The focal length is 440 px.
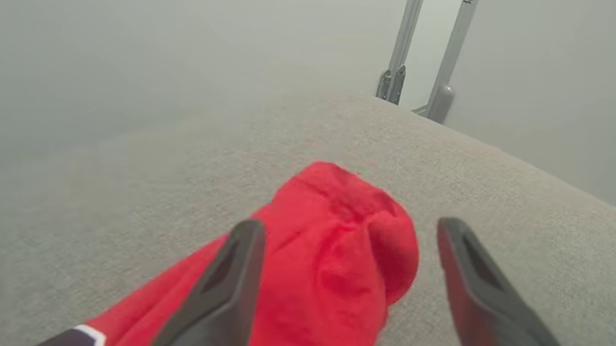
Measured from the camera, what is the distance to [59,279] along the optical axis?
22.5 cm

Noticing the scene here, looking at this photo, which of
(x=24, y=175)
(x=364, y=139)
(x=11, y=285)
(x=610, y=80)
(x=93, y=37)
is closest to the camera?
(x=11, y=285)

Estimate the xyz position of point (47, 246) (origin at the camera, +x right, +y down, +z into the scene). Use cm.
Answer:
(-13.8, 3.9, 24.6)

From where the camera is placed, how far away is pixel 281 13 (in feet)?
2.545

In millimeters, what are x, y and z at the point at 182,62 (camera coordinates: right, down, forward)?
(-184, -165, 691)

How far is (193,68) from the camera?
27.97 inches

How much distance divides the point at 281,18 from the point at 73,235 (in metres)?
0.608

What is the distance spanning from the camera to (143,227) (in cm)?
27.4

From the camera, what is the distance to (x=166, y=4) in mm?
629

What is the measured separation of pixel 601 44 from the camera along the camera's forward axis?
2.479 ft

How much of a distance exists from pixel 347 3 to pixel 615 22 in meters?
0.490

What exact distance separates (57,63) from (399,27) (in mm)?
711

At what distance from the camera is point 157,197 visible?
1.001 feet

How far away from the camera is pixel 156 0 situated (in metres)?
0.615

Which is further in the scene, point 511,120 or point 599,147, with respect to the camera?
point 511,120

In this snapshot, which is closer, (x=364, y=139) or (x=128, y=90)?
(x=364, y=139)

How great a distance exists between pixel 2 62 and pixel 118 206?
0.352 meters

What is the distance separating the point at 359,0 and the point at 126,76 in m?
0.481

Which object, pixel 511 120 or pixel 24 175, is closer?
pixel 24 175

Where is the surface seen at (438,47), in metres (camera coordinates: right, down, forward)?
(0.294, -0.282, 0.980)

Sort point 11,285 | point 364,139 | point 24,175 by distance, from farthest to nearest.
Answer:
1. point 364,139
2. point 24,175
3. point 11,285

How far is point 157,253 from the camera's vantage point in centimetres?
25.4

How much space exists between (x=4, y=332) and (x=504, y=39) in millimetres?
915
